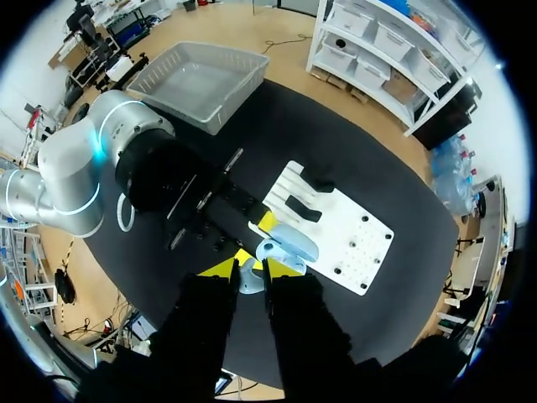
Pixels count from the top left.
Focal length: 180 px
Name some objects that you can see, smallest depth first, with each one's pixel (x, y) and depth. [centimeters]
1. white mounting plate: [353, 244], 30.4 cm
2. gray plastic bin: [202, 85], 41.1 cm
3. white storage box: [372, 71], 92.2 cm
4. white storage shelf: [396, 108], 107.6 cm
5. cardboard box: [357, 93], 122.5 cm
6. cardboard box: [332, 80], 127.6 cm
7. cardboard box: [318, 73], 130.8 cm

